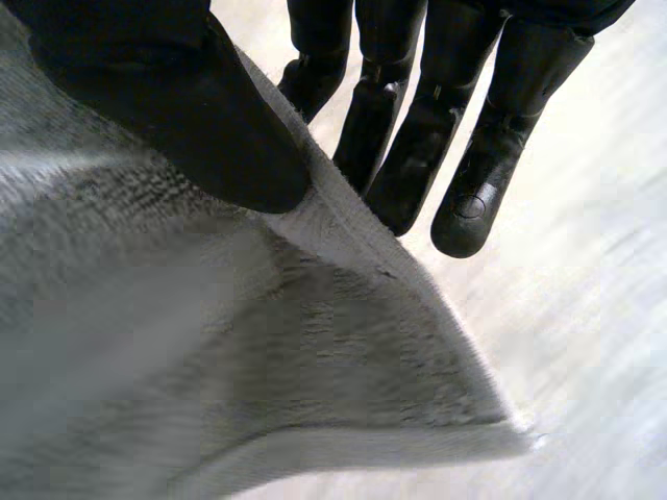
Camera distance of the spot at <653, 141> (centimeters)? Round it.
Around 62 cm
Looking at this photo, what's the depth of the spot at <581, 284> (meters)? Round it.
Around 0.56 m
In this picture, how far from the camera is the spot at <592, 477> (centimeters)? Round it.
Around 49 cm
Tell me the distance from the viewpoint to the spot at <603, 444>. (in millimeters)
Around 506 mm
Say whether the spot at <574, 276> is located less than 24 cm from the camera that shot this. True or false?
False
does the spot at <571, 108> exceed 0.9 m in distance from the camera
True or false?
False
